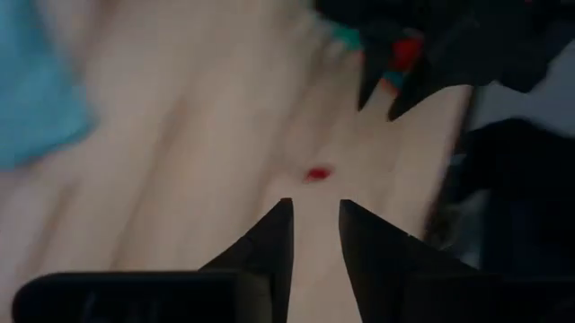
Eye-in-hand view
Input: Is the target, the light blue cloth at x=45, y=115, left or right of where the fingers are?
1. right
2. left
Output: 2
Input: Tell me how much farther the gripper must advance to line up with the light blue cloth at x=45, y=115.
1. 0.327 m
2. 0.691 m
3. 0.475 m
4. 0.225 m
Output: 4
